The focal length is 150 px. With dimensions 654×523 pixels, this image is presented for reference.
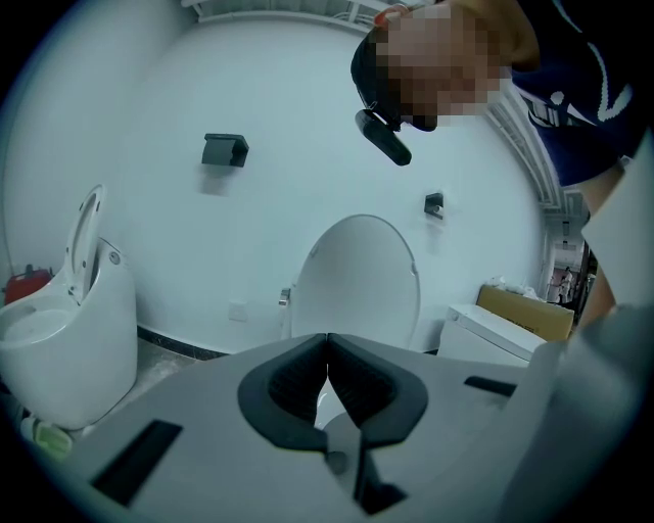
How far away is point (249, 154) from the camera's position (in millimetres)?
615

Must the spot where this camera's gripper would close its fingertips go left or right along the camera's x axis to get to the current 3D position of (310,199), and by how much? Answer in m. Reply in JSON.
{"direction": "left", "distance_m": 0.090}

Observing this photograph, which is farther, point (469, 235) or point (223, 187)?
point (469, 235)

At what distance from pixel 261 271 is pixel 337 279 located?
44.3 cm

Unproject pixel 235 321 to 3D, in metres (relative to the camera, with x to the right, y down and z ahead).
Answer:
(-0.469, 0.318, 0.689)

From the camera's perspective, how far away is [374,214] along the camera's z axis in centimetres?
77.6

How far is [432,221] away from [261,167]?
104.6 cm

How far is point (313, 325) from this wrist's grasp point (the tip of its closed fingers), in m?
0.30

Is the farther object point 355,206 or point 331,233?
point 355,206

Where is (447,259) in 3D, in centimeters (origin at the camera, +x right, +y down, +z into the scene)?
(86.4, 0.5, 95.1)

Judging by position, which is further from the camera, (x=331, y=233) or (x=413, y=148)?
(x=413, y=148)

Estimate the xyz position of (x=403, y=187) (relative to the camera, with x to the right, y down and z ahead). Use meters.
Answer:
(0.440, -0.419, 0.797)

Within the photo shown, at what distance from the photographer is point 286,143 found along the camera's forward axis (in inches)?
25.28

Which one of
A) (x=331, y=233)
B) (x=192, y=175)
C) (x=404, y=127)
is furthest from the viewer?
(x=404, y=127)

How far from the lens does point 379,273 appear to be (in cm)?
43.1

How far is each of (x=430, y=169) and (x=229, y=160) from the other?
3.804 feet

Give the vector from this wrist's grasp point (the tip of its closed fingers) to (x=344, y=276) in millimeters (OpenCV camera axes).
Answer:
(39, -7, 301)

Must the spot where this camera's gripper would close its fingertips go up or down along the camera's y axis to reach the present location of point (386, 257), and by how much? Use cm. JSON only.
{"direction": "up", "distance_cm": 5.7}

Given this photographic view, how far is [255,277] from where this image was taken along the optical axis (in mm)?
689

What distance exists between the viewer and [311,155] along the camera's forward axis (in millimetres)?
674

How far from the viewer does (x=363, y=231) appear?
1.416ft

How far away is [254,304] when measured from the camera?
700mm

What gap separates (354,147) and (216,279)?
0.97 metres

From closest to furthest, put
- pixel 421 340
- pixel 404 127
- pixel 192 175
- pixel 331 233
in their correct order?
pixel 331 233 → pixel 192 175 → pixel 404 127 → pixel 421 340

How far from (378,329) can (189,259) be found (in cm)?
87.9

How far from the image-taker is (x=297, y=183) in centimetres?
68.0

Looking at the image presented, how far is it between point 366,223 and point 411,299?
0.27 m
